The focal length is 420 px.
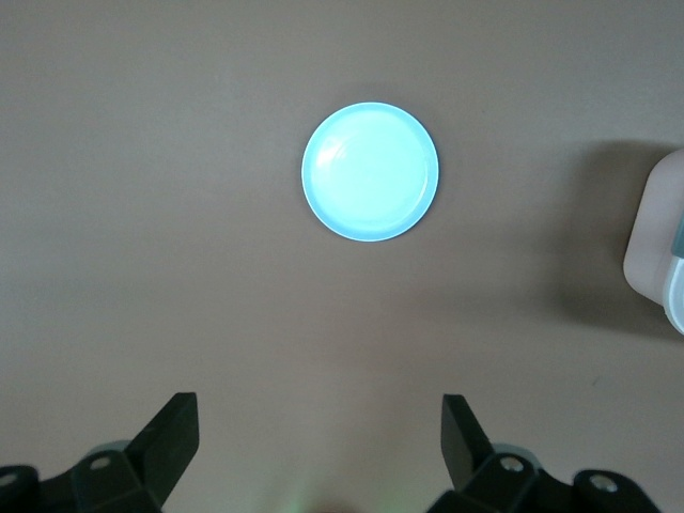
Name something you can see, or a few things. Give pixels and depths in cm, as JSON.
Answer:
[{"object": "white lidded box", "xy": [654, 251], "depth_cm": 48.1}, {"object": "blue plate", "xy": [371, 172], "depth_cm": 57.2}]

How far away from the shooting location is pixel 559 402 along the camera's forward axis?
0.617 m

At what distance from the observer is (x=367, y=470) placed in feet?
2.196

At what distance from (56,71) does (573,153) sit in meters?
0.737

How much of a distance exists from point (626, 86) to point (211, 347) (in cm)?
69.2

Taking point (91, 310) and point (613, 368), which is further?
point (91, 310)

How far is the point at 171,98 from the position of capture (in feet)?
1.925

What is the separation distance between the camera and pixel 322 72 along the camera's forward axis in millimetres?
561

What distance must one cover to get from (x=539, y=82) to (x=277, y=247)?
42.0 cm

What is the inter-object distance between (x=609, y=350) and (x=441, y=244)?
290 mm

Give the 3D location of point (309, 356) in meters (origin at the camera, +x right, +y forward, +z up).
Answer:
(-0.056, 0.641, -0.147)

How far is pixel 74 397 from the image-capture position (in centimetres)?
69.5

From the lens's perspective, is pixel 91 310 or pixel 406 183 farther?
pixel 91 310

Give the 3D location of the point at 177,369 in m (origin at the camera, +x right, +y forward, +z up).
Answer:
(-0.271, 0.667, -0.175)

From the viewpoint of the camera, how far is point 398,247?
1.958ft

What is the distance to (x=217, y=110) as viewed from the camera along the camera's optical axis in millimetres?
584

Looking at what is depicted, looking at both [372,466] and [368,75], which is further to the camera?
[372,466]

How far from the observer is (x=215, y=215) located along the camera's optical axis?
0.613m
